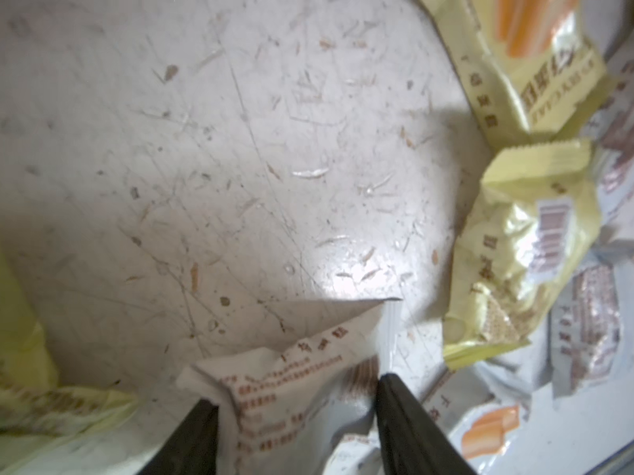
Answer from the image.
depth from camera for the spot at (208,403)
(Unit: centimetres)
8 cm
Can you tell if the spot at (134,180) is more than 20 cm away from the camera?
no
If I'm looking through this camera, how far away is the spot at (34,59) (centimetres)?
6 cm
